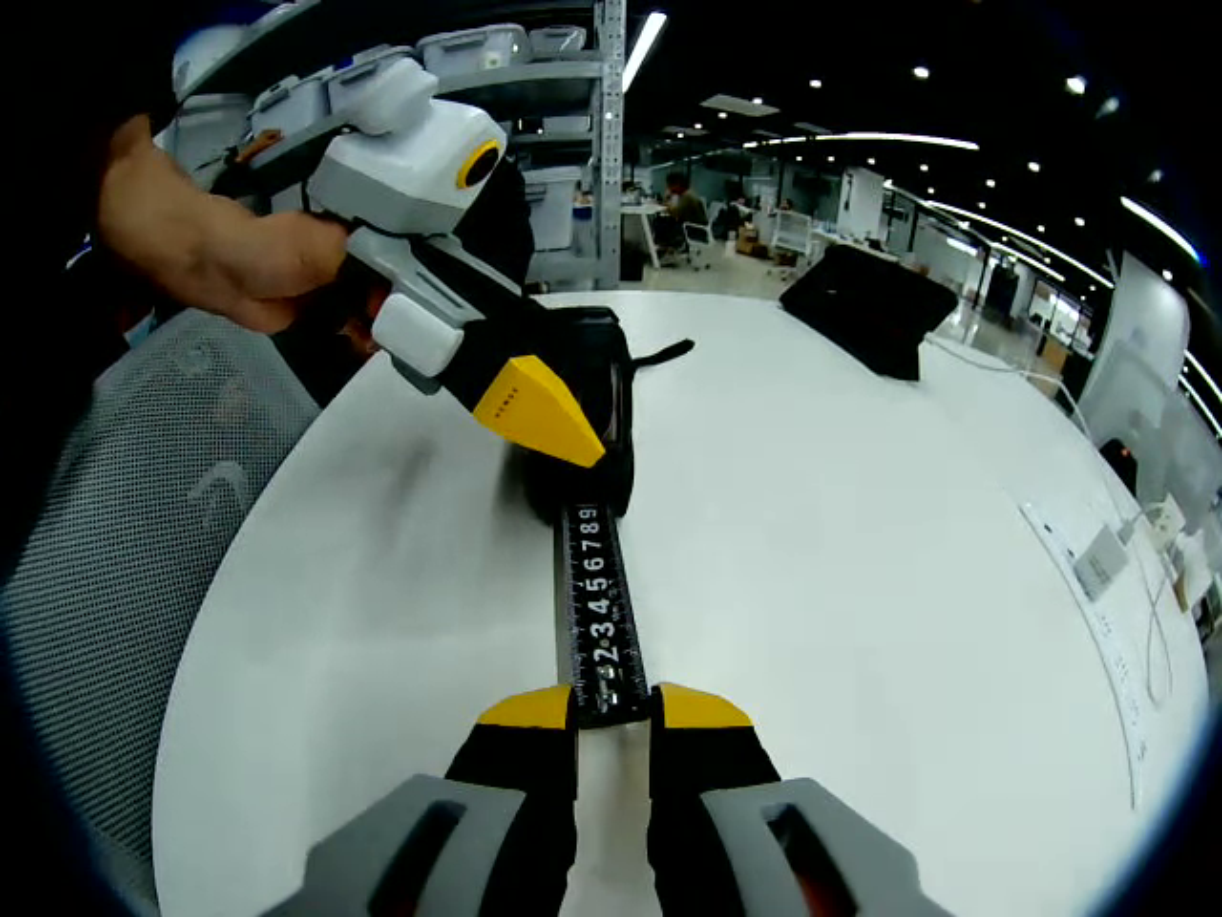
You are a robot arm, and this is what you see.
How wide must the gripper open to fit around the tape measure near [608, 682], in centimetres? No need to be exact.
2 cm.

